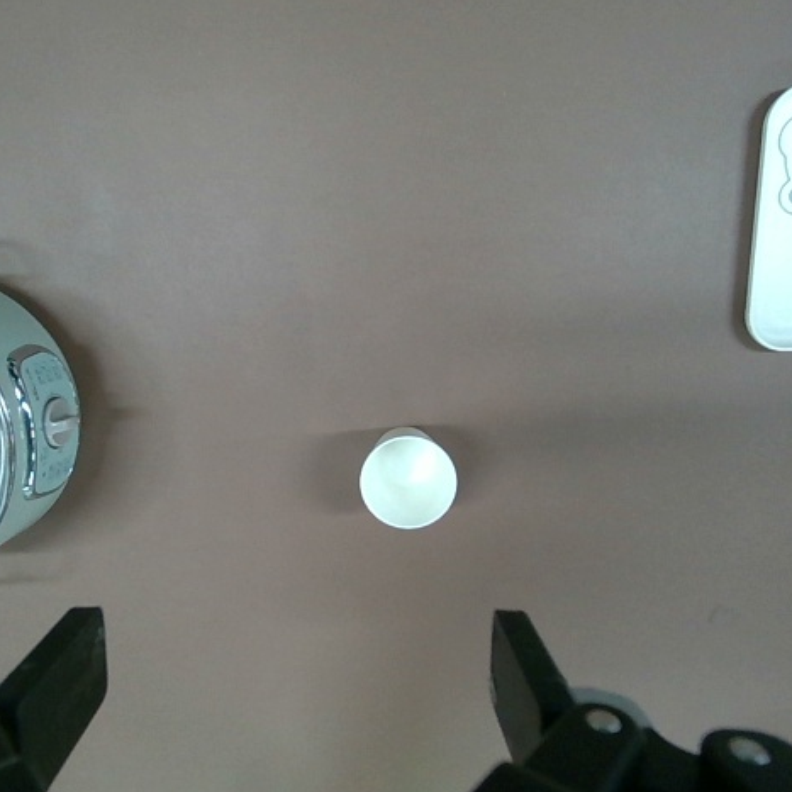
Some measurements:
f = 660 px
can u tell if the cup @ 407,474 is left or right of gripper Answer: Right.
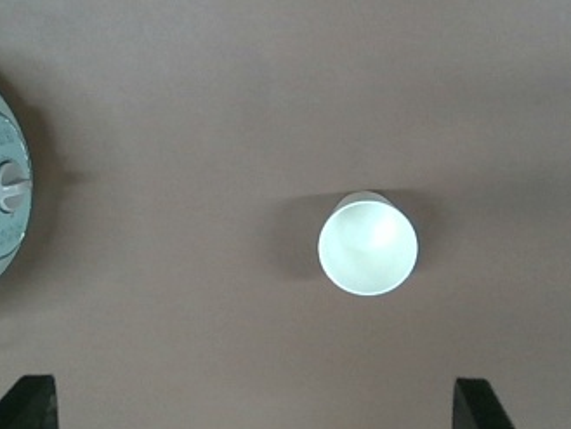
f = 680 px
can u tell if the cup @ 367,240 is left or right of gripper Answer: Right.
